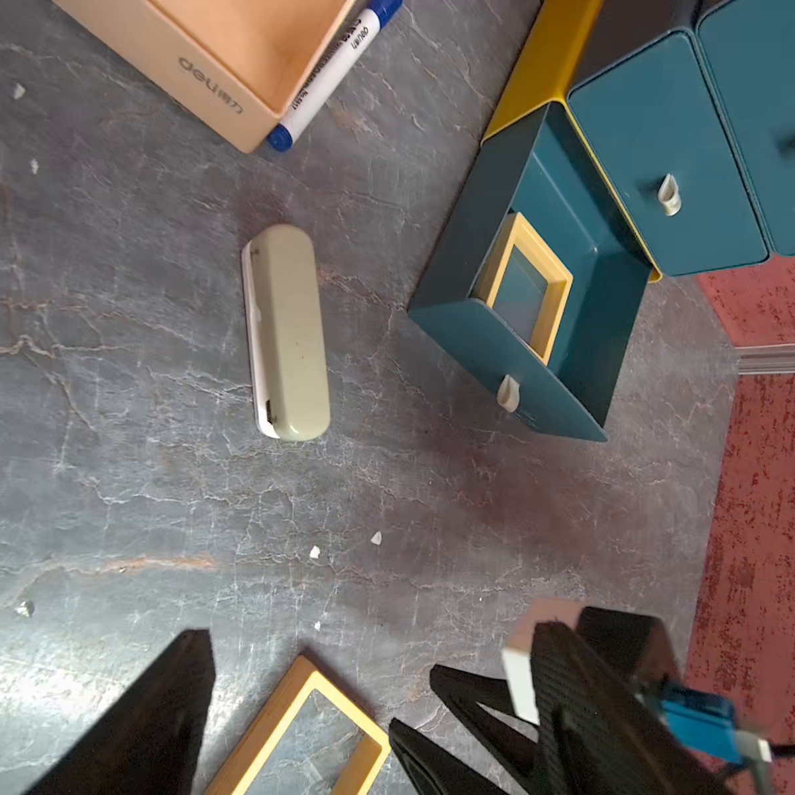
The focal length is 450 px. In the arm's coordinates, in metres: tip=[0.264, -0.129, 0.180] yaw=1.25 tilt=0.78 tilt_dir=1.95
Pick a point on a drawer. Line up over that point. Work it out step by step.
Drawer: at (645, 114)
Spot straight below the gripper: (175, 499)
Error right in the picture ≈ 0.255 m
Error up in the picture ≈ 0.218 m
Picture right, in the arm's axes = (cos(yaw), sin(yaw)) = (cos(1.25), sin(1.25)) = (0.315, 0.949)
Picture up, in the arm's axes = (-sin(yaw), cos(yaw)) = (-0.949, 0.315)
Move = error right * picture right + error up * picture up = 0.255 * (0.315, 0.949) + 0.218 * (-0.949, 0.315) = (-0.127, 0.311) m
Goal = tip + move = (0.264, -0.129) + (-0.127, 0.311) = (0.137, 0.182) m
Length of the move = sqrt((-0.127)^2 + 0.311^2) = 0.336 m
Lined up to begin with (within 0.02 m)? 0.336 >= 0.02, so no
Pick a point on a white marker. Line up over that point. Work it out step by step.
White marker: at (354, 40)
Spot straight below the gripper: (175, 499)
Error right in the picture ≈ 0.101 m
Error up in the picture ≈ 0.256 m
Picture right, in the arm's axes = (cos(yaw), sin(yaw)) = (cos(1.25), sin(1.25)) = (0.315, 0.949)
Picture up, in the arm's axes = (-sin(yaw), cos(yaw)) = (-0.949, 0.315)
Move = error right * picture right + error up * picture up = 0.101 * (0.315, 0.949) + 0.256 * (-0.949, 0.315) = (-0.211, 0.176) m
Goal = tip + move = (0.264, -0.129) + (-0.211, 0.176) = (0.053, 0.047) m
Length of the move = sqrt((-0.211)^2 + 0.176^2) = 0.275 m
Lined up to begin with (within 0.02 m)? 0.275 >= 0.02, so no
